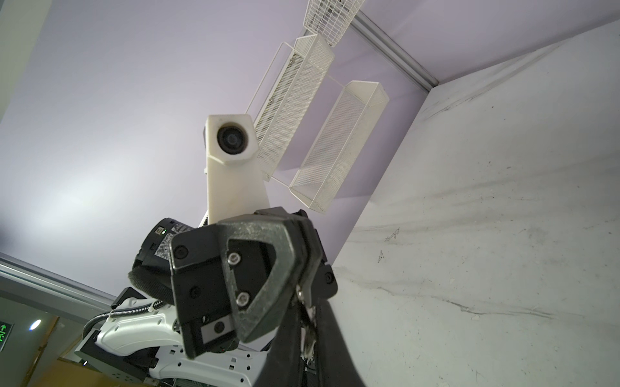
how far away is pixel (271, 277) from the camera in this shot
1: 47 millimetres
2: 12 millimetres
3: 94 millimetres
4: 23 millimetres
3
Give me the depth of pixel (388, 55).
1: 649 millimetres
2: 1026 millimetres
3: 411 millimetres
4: 1622 millimetres
1
Please tell me the depth of pixel (488, 282) as seen from the camera.
1: 156 millimetres
2: 294 millimetres
3: 1041 millimetres
4: 553 millimetres
2
Determine whether pixel (360, 204) is positioned farther from the camera than pixel (214, 90).
1: No
2: Yes
2
